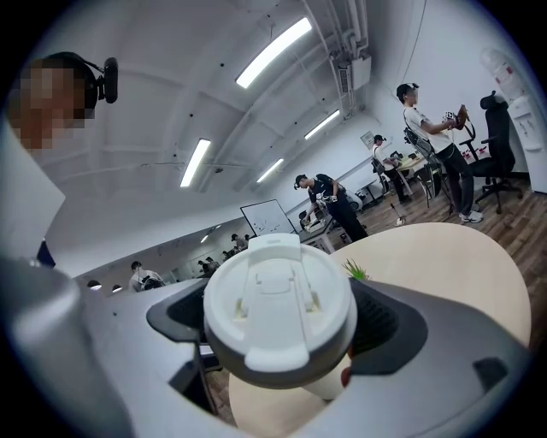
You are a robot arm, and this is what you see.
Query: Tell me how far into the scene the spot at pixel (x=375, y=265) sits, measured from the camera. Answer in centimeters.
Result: 43.8 cm from the camera.
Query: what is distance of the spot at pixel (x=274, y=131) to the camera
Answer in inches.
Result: It's roughly 123.0 in from the lens.
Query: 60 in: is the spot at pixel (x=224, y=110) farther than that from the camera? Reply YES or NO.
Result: YES
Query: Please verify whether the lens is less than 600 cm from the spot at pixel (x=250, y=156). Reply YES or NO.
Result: YES
